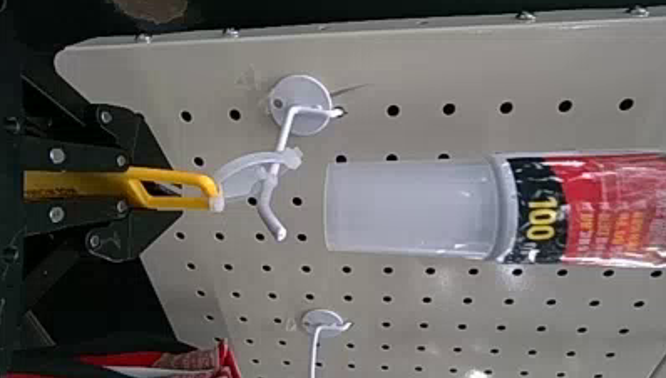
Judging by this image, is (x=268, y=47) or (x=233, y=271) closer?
(x=268, y=47)

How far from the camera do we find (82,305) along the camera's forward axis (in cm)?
34.3

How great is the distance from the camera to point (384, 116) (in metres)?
0.195

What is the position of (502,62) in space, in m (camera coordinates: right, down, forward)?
(0.082, -0.061, 0.175)

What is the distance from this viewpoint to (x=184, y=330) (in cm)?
31.2

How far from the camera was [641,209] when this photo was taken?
0.100 metres

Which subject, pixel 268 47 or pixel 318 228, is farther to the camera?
pixel 318 228

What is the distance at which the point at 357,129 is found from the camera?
20.1 centimetres

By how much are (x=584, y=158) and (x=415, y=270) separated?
0.521 ft

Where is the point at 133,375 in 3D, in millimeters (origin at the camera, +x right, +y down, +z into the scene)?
(-124, 116, 221)

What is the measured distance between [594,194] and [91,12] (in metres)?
0.265

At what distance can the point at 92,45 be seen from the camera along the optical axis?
192 mm

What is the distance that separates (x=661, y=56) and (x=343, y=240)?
0.176 metres

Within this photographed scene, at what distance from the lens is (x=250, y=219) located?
0.240 m

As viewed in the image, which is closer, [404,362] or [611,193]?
[611,193]

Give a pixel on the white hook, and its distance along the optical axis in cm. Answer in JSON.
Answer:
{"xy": [286, 129], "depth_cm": 16.8}

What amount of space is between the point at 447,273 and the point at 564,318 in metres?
0.098

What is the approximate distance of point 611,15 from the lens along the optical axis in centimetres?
16.8
